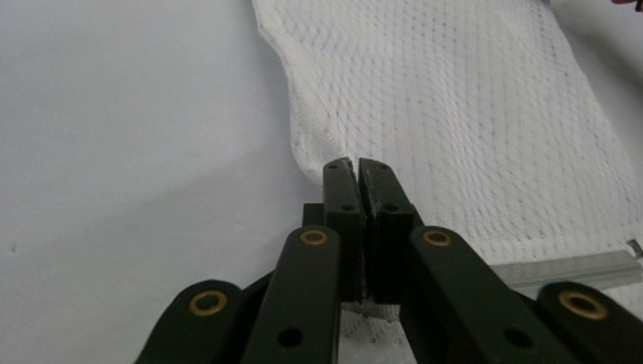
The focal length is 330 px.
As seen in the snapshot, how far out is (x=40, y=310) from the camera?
9.1cm

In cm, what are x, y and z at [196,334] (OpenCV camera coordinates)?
(-2.0, 2.5, 5.3)

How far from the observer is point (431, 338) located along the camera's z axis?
6.6cm

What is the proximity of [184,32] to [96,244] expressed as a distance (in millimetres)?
89

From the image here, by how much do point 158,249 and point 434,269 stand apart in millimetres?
87

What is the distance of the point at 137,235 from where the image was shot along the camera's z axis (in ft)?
0.348

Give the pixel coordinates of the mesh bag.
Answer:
(455, 97)

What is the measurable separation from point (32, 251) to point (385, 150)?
0.129 metres

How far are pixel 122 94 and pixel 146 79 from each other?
0.011 m

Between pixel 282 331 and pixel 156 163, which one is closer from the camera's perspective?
pixel 282 331

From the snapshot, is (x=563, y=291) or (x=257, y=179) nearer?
(x=563, y=291)

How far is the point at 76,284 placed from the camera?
0.315ft

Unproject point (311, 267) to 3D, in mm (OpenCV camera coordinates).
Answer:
(-2, 17, 65)

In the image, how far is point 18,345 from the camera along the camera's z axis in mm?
87

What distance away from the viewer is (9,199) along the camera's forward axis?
97 mm

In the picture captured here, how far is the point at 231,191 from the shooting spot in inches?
4.81

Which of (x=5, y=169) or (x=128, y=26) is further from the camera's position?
(x=128, y=26)

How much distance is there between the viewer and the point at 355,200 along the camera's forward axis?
8.6cm
